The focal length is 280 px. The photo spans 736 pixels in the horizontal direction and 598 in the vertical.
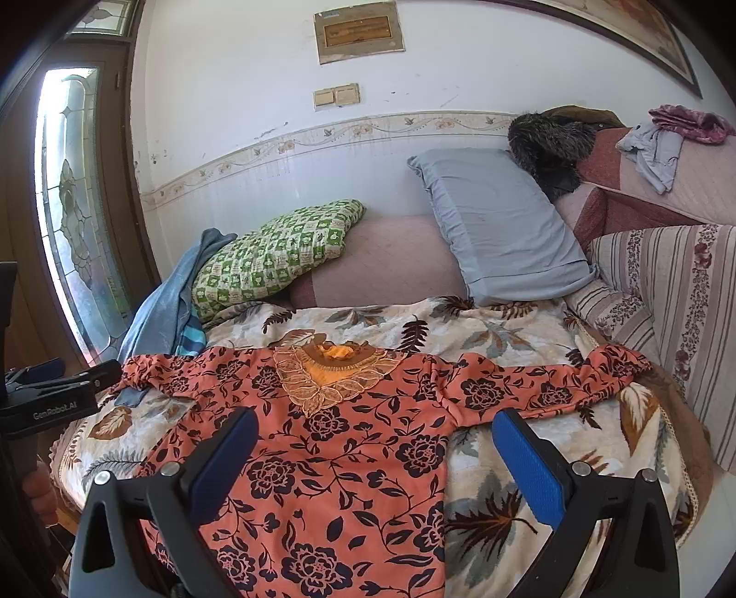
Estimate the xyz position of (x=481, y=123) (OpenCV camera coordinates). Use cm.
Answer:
(39.8, -74.0, 79.4)

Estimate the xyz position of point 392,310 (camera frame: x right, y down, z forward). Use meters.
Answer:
(0.048, -0.034, 0.727)

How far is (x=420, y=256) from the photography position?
774 mm

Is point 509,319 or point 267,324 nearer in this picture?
point 509,319

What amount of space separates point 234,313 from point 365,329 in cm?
41.6

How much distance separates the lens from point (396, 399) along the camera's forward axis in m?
0.47

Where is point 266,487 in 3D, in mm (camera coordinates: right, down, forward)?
(-141, 216, 309)

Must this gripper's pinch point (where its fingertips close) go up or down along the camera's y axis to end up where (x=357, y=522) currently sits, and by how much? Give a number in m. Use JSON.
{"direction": "down", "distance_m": 0.196}

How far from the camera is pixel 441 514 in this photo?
25.7cm

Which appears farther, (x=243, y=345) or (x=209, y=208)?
(x=209, y=208)

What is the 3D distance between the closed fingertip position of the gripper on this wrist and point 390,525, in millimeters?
238

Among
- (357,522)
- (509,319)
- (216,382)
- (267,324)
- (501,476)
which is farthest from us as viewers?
(267,324)

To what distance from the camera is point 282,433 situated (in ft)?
1.34

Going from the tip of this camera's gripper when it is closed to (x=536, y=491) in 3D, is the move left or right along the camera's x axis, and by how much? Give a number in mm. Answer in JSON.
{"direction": "right", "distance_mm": 52}

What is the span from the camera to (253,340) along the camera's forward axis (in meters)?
0.69

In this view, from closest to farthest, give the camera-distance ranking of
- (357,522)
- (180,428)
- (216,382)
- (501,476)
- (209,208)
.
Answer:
(357,522) → (501,476) → (180,428) → (216,382) → (209,208)

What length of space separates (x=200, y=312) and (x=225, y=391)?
1.193ft

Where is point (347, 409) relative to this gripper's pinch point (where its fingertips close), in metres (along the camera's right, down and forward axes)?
(-0.044, 0.107, 0.328)

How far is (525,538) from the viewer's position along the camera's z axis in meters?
0.21

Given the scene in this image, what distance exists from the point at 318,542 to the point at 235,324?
66.2cm

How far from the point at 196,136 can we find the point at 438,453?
1465mm

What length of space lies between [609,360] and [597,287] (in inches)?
11.76

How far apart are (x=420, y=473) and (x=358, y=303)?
0.56 metres

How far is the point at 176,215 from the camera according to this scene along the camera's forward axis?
1.08 metres

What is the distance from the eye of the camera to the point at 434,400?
433 mm

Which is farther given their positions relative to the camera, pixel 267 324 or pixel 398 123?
pixel 398 123

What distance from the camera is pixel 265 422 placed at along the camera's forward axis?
434 millimetres
